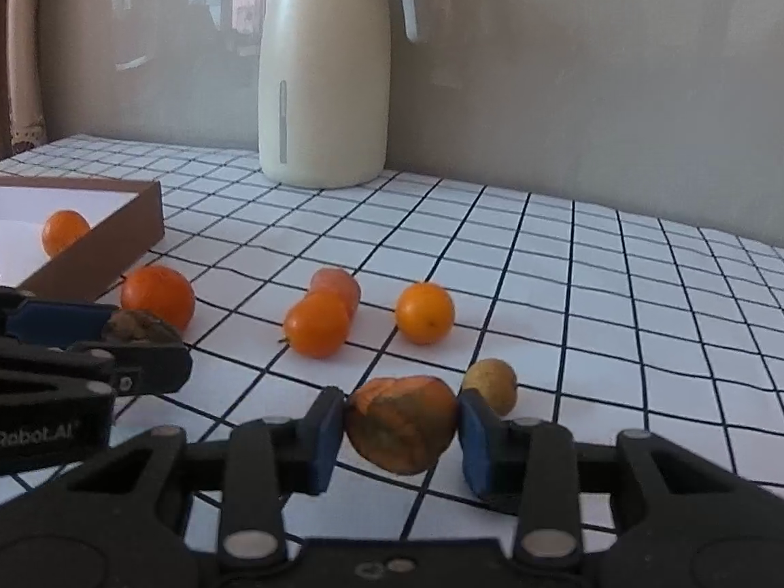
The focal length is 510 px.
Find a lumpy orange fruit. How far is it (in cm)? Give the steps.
Location: (402, 425)
Edge pixels: (401, 377), (401, 475)
Apparent span = 475 - 377 = 98 px
Real span ~ 2.8 cm
Depth = focal length * real span / apparent span = 510 * 2.8 / 98 = 14.6 cm
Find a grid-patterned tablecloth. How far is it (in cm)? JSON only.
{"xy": [687, 308], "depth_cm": 32.8}
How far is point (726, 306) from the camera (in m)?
0.34
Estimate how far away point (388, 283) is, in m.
0.34
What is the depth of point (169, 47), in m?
0.60
